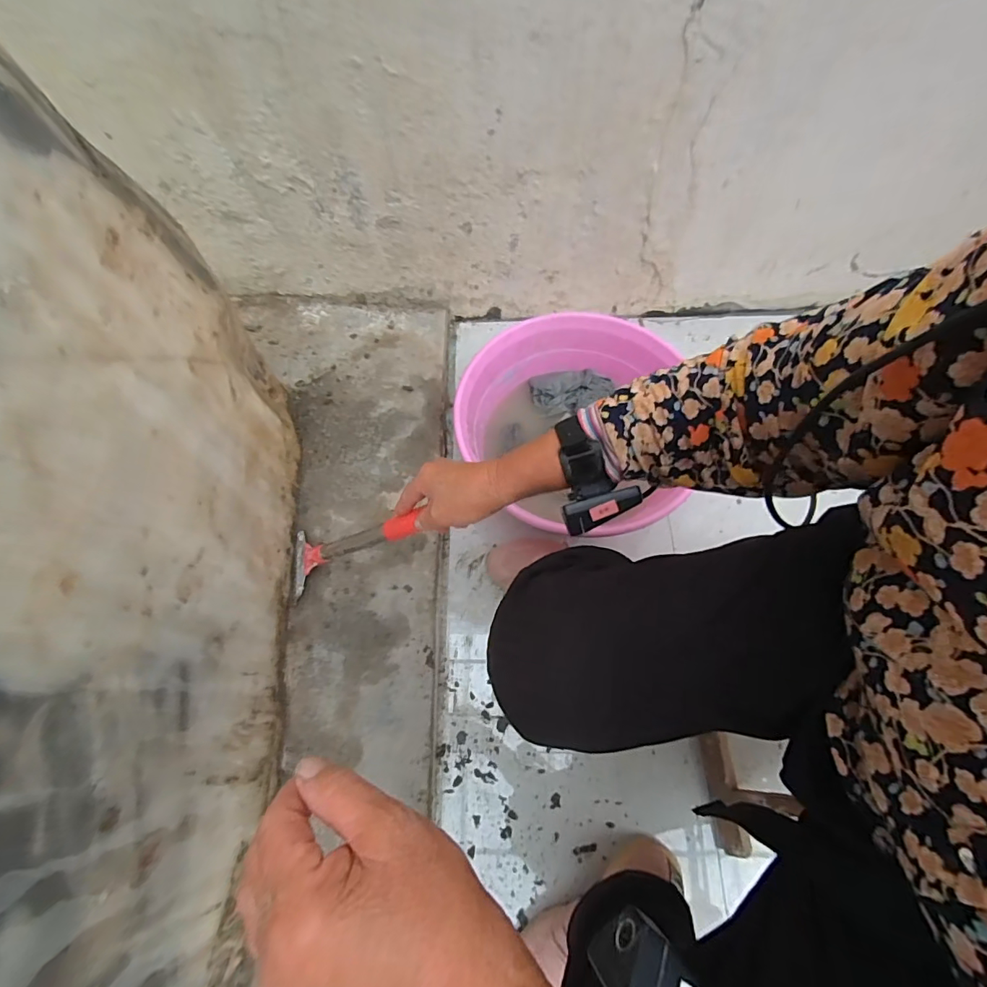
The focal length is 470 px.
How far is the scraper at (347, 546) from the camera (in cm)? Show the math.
Endpoints: (292, 582), (419, 510)
True span ≈ 17.6 cm
Span in the image = √((419 − 292)² + (582 − 510)²) = 146 px
Distance from the camera = focal length × true span / span in the image = 470 × 17.6 / 146 = 56.7 cm
